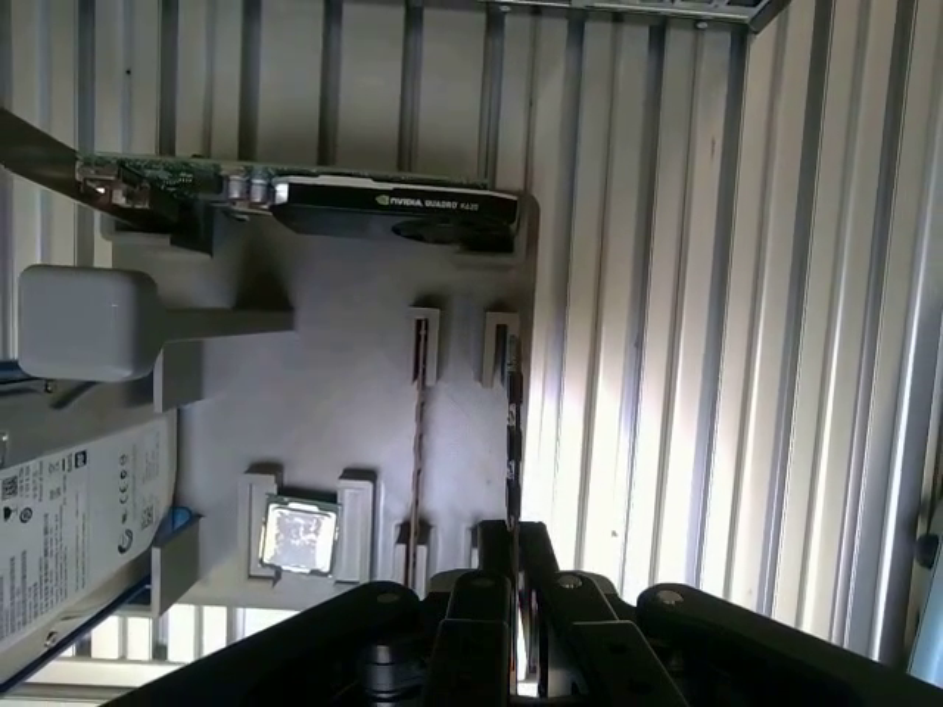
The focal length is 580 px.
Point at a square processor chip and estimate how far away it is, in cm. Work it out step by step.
Location: (298, 533)
Edges: (294, 572), (303, 499)
Span in the image = √((303 - 294)² + (572 - 499)²) = 74 px
Physical span ≈ 3.6 cm
Depth = focal length × physical span / span in the image = 580 × 3.6 / 74 = 28.2 cm
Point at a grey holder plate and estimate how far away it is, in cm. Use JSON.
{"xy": [341, 429], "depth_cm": 28.6}
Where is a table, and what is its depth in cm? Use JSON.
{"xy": [665, 295], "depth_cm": 28.9}
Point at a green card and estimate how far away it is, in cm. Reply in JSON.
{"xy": [341, 192], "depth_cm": 20.5}
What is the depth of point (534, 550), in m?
0.142
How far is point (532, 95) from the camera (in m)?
0.279
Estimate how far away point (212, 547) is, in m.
0.291
